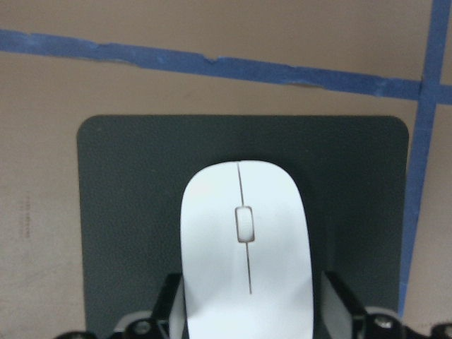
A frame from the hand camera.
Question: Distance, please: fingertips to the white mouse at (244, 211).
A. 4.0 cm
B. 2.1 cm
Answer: A

